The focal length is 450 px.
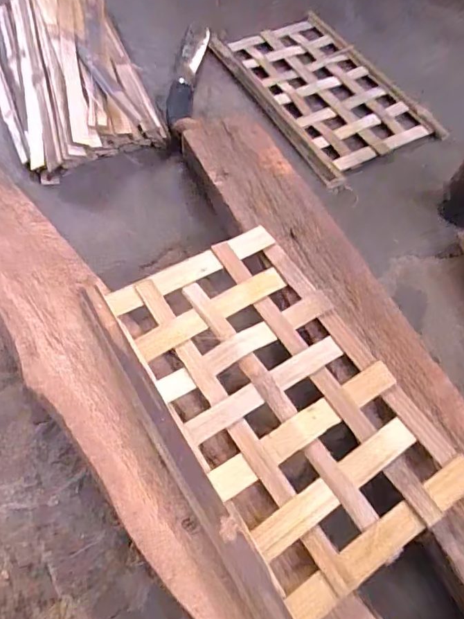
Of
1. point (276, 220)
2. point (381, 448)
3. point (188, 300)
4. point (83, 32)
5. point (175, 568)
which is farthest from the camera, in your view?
point (83, 32)

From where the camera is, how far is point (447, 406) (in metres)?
0.452

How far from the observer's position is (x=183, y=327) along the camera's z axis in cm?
47.3

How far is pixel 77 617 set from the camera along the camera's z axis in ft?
1.309

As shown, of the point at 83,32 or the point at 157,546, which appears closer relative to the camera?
the point at 157,546

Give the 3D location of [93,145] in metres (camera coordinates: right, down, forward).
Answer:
(-0.189, -0.223, 0.617)

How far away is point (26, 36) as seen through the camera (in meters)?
0.758

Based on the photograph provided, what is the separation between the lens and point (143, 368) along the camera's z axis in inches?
17.57

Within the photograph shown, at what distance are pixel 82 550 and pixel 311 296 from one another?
0.342m

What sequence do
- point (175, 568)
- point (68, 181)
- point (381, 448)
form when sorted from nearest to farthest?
point (175, 568) < point (381, 448) < point (68, 181)

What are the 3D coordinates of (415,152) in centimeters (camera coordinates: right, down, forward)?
(28.0, -23.9, 68.2)

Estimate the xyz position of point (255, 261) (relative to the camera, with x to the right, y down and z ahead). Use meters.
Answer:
(0.028, -0.056, 0.521)

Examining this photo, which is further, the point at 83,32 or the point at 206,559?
the point at 83,32

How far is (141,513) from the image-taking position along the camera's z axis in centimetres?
39.3

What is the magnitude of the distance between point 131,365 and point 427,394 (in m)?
0.305

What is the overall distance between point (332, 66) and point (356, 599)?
2.528 feet

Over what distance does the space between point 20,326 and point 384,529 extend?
0.401m

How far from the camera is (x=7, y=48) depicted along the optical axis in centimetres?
77.5

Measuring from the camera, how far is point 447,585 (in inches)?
14.95

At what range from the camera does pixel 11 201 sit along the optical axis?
1.788 ft

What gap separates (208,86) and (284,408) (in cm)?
58.2

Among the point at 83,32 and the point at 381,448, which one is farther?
the point at 83,32
